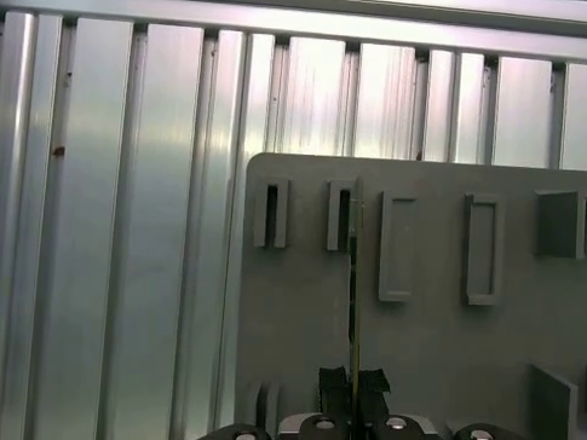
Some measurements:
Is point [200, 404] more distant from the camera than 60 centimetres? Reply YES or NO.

NO

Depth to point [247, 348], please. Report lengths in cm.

26.0

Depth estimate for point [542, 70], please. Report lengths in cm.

26.3

